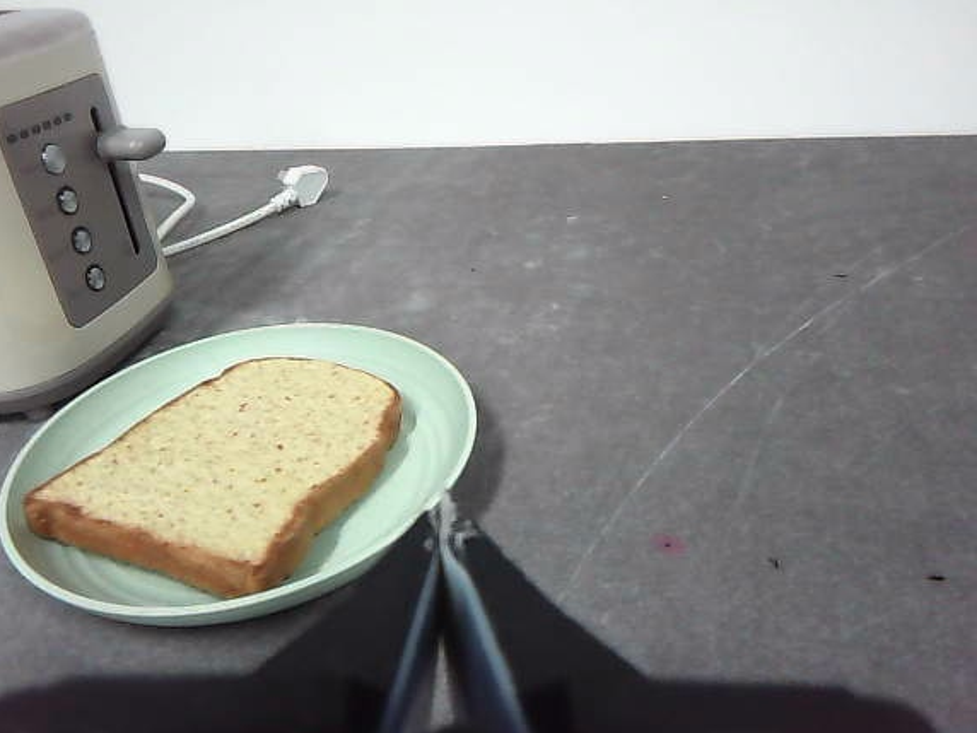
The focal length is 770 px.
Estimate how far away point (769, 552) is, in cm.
28.3
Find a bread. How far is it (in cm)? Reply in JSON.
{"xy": [216, 492], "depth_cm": 30.2}
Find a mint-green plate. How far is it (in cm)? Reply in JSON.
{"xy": [432, 450], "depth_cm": 34.4}
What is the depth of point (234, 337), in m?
0.41
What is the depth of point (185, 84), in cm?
78.3
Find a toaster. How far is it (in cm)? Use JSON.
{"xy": [29, 279], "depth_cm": 36.4}
